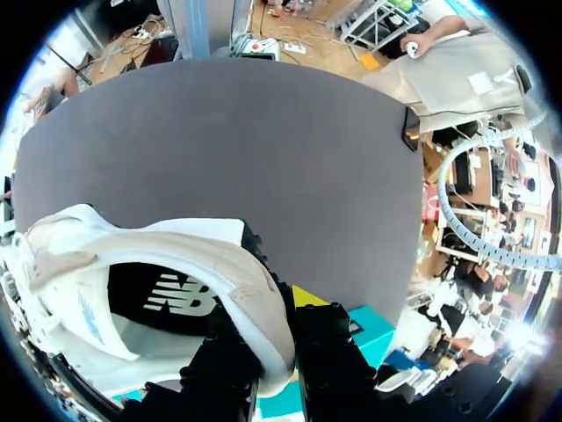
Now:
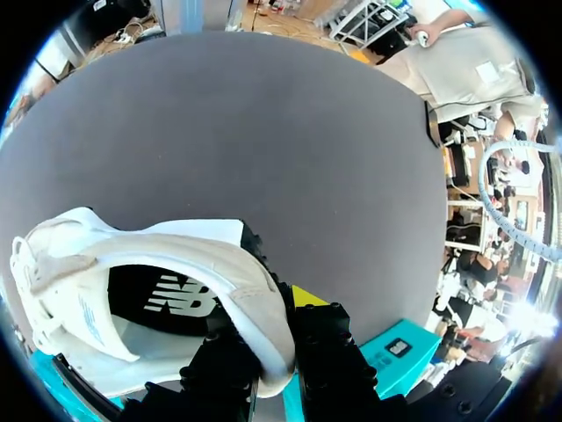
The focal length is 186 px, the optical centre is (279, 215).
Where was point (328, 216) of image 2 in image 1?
[282, 201]
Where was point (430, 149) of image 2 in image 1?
[407, 155]
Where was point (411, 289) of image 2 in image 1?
[372, 280]
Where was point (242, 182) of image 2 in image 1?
[222, 172]
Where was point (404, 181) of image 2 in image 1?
[365, 180]
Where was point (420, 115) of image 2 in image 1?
[398, 123]
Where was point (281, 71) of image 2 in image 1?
[259, 91]
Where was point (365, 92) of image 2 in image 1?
[334, 103]
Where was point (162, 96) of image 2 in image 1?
[174, 111]
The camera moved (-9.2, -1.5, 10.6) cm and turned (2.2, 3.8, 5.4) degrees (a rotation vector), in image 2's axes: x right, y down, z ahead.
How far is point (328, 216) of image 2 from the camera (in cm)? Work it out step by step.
Same point in image 1: (282, 201)
Lens distortion: small
Corrected for the turn = (282, 201) rotated by (-2.2, -3.8, -5.4) degrees = (269, 209)
Shift in x = 269 - 328 = -59 px
Pixels from centre = 269 - 279 = -10 px
Depth = (focal length * move right - pixels from centre * move ahead) / shift = (186 * (-9.2) - (-10) * 10.6) / (-59) = (-1711.2 - (-106)) / (-59) = -1605.2 / (-59) = 27.2 cm
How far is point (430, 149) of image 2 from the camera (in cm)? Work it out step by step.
Same point in image 1: (407, 155)
Lens distortion: too large to triangulate
Estimated depth: about 37.4 cm
